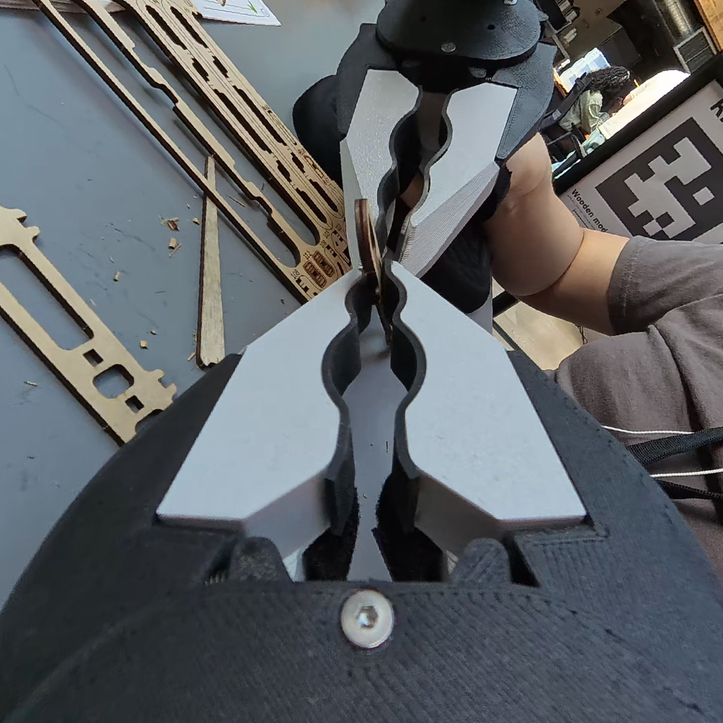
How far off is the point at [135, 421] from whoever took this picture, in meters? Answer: Maybe 0.12 meters.
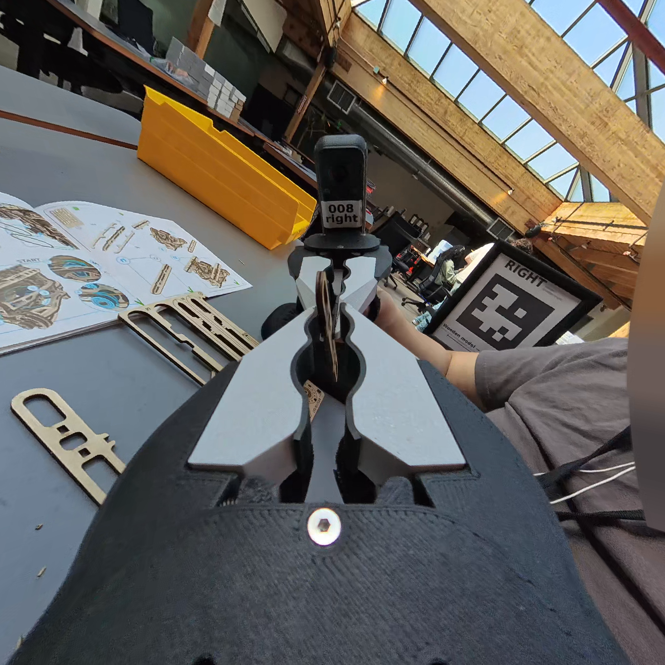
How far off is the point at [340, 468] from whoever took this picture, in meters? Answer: Maybe 0.23 meters.
